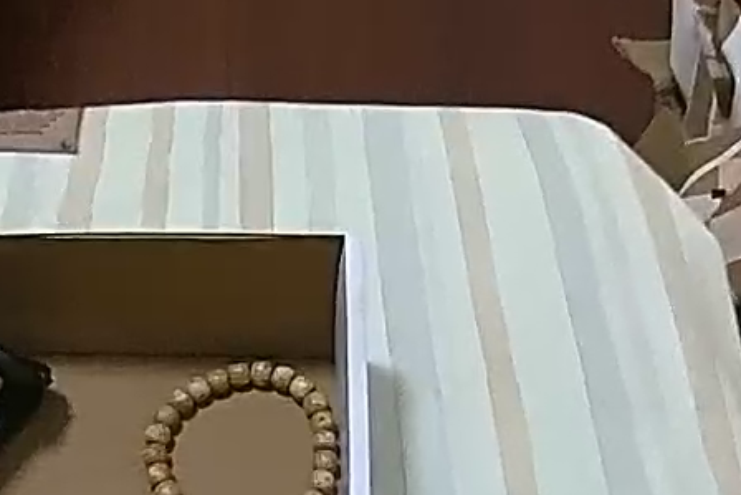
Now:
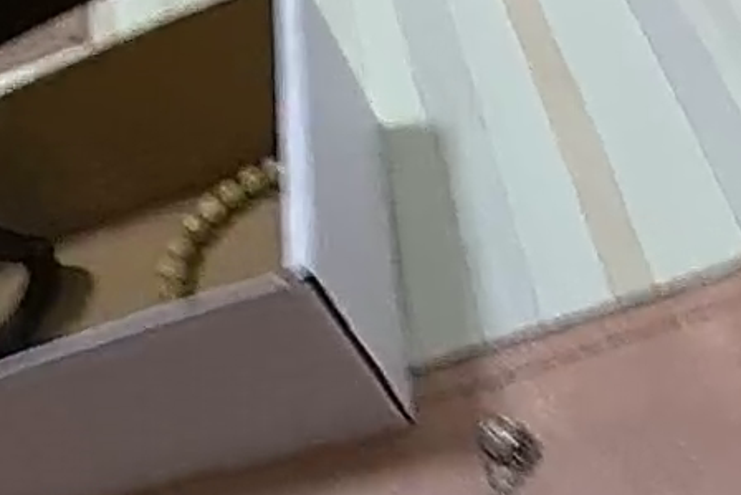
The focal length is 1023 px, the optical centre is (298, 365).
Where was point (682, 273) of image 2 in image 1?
out of view
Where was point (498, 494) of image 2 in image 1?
out of view
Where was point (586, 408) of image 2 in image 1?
out of view
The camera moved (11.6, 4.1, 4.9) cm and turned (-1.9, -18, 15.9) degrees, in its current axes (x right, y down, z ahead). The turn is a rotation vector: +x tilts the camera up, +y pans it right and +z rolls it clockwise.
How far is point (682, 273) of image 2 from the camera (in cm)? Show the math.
Match in image 1: out of view, so can't triangulate
Estimated depth ≈ 26.2 cm
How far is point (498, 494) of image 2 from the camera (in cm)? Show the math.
Match in image 1: out of view, so can't triangulate
Estimated depth ≈ 25.2 cm
